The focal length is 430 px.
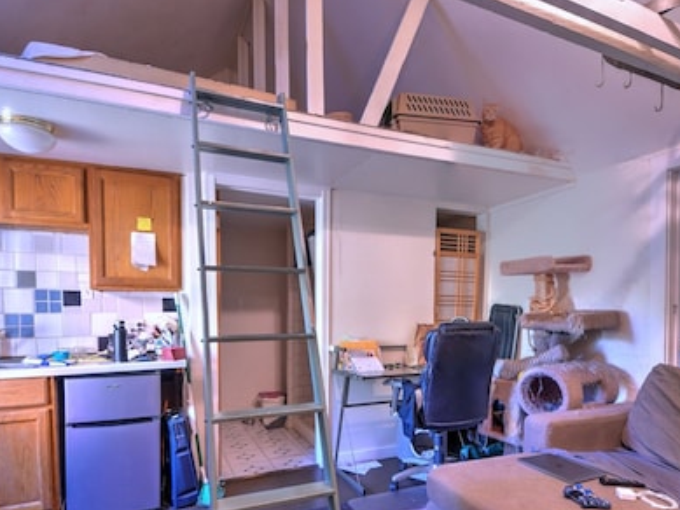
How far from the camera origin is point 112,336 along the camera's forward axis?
268 centimetres

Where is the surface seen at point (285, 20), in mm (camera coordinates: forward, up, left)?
(2777, 1474, 339)

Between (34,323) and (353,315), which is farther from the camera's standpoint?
(353,315)

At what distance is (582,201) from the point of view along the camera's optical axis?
3072 millimetres

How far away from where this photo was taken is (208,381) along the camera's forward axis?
1.52m

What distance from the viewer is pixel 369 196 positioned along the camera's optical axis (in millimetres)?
3477

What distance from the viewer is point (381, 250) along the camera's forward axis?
138 inches

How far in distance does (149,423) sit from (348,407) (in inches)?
56.7

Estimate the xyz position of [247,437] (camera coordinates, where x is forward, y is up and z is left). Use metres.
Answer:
(3.85, -1.66, 0.83)

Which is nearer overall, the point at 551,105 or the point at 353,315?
the point at 551,105

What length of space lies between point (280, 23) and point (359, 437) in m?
3.00

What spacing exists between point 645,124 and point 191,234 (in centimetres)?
287

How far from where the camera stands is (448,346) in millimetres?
2521

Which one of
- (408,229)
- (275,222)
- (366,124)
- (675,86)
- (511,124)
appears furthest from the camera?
(275,222)

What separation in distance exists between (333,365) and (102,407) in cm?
157

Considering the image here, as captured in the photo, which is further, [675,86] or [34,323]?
[34,323]

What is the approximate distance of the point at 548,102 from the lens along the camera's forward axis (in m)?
2.77

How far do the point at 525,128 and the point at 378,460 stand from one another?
273 centimetres

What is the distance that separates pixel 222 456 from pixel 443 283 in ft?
7.57

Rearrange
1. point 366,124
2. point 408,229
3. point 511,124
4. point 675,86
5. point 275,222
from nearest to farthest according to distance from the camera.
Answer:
1. point 675,86
2. point 366,124
3. point 511,124
4. point 408,229
5. point 275,222

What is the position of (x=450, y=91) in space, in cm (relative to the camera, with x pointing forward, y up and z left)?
(326, 121, -82)

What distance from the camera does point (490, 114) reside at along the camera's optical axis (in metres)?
2.97

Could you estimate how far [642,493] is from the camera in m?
1.65
